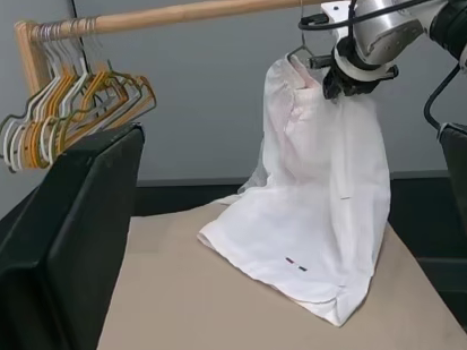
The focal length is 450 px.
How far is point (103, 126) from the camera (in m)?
0.71
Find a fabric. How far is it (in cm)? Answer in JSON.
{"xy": [302, 229], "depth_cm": 59.3}
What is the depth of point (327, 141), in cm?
60.6
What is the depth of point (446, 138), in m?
0.10
